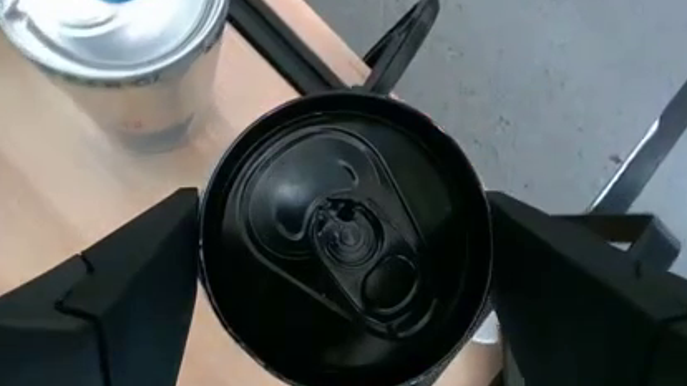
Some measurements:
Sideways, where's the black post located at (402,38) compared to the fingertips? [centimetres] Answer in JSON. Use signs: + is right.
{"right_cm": 4.9}

